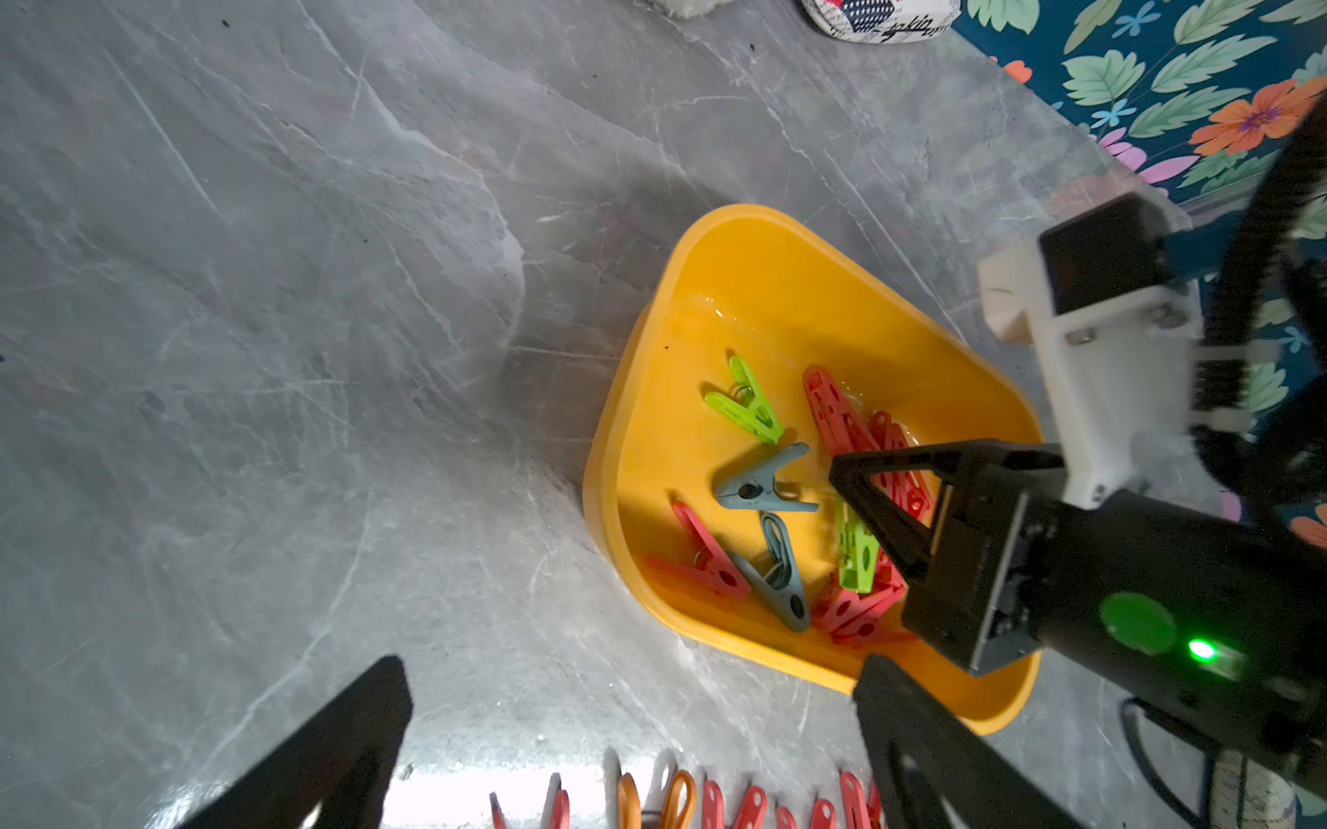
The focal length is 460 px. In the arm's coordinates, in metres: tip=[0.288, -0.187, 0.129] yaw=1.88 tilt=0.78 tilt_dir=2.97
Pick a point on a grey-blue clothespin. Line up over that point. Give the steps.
Grey-blue clothespin: at (781, 591)
Going straight down, the gripper lands at: (529, 595)
Offset right in the image ~ 0.121 m
Offset up in the image ~ -0.004 m
Image right, in the arm's axes = (cos(yaw), sin(yaw)) = (cos(1.88), sin(1.88)) = (-0.304, 0.953)
Image up, in the arm's axes = (-sin(yaw), cos(yaw)) = (-0.953, -0.304)
Move = offset right * image right + offset up * image up = 0.121 * (-0.304, 0.953) + (-0.004) * (-0.953, -0.304) = (-0.033, 0.117) m
Goal = tip + move = (0.288, -0.187) + (-0.033, 0.117) = (0.255, -0.070) m
Distance to move = sqrt((-0.033)**2 + 0.117**2) = 0.122 m
Already lined up (within 0.02 m)? 0.122 >= 0.02, so no
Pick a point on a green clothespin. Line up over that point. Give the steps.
Green clothespin: at (748, 410)
Going straight down, the gripper lands at: (529, 595)
Offset right in the image ~ 0.106 m
Offset up in the image ~ 0.083 m
Image right, in the arm's axes = (cos(yaw), sin(yaw)) = (cos(1.88), sin(1.88)) = (-0.304, 0.953)
Image up, in the arm's axes = (-sin(yaw), cos(yaw)) = (-0.953, -0.304)
Move = offset right * image right + offset up * image up = 0.106 * (-0.304, 0.953) + 0.083 * (-0.953, -0.304) = (-0.111, 0.076) m
Goal = tip + move = (0.288, -0.187) + (-0.111, 0.076) = (0.177, -0.111) m
Distance to move = sqrt((-0.111)**2 + 0.076**2) = 0.135 m
Already lined up (within 0.02 m)? 0.135 >= 0.02, so no
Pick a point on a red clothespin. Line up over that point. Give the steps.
Red clothespin: at (712, 571)
Going straight down, the gripper lands at: (529, 595)
Offset right in the image ~ 0.083 m
Offset up in the image ~ 0.007 m
Image right, in the arm's axes = (cos(yaw), sin(yaw)) = (cos(1.88), sin(1.88)) = (-0.304, 0.953)
Image up, in the arm's axes = (-sin(yaw), cos(yaw)) = (-0.953, -0.304)
Move = offset right * image right + offset up * image up = 0.083 * (-0.304, 0.953) + 0.007 * (-0.953, -0.304) = (-0.032, 0.077) m
Goal = tip + move = (0.288, -0.187) + (-0.032, 0.077) = (0.256, -0.110) m
Distance to move = sqrt((-0.032)**2 + 0.077**2) = 0.083 m
Already lined up (within 0.02 m)? 0.083 >= 0.02, so no
